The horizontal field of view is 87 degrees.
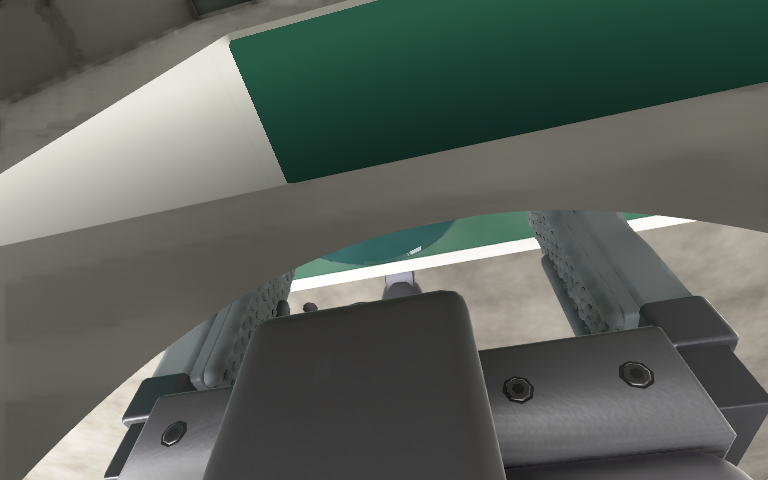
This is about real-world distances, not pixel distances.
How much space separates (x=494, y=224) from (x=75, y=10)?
0.240 meters

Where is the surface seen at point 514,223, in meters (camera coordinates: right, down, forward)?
(0.090, -0.011, 0.281)

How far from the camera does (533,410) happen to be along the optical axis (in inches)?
2.43

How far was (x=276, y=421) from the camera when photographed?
4.5 centimetres

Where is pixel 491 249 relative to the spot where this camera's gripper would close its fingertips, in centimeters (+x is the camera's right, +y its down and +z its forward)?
(7.2, 1.6, 13.8)

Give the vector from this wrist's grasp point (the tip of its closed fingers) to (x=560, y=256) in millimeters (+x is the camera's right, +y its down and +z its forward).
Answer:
(45, 14, -38)

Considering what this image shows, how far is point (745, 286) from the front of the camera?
4.822ft

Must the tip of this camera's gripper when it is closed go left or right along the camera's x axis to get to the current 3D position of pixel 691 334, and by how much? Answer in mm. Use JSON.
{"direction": "right", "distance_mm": 50}

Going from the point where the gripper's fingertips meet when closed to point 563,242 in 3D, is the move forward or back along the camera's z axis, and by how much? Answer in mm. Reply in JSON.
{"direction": "back", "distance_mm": 51}

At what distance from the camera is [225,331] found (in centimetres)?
10.8

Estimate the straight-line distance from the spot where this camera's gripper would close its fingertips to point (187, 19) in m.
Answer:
0.147

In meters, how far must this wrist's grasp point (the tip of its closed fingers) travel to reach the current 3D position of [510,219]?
0.145

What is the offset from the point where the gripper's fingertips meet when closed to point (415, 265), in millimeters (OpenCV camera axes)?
(17, 29, 147)

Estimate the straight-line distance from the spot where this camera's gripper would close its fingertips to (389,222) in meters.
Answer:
0.138

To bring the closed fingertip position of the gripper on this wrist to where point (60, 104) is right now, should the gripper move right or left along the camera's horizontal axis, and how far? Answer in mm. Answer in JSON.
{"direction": "left", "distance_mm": 72}

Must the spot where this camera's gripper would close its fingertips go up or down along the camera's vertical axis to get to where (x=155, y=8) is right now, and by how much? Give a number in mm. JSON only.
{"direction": "up", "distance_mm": 90}

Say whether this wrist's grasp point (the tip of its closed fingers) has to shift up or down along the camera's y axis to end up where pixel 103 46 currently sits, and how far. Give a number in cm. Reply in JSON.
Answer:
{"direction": "up", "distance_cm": 5.7}

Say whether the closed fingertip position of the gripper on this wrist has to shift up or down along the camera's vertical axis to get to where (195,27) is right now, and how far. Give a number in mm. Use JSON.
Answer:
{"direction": "up", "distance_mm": 80}

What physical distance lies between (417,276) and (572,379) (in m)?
1.390

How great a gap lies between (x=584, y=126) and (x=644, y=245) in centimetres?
8.8
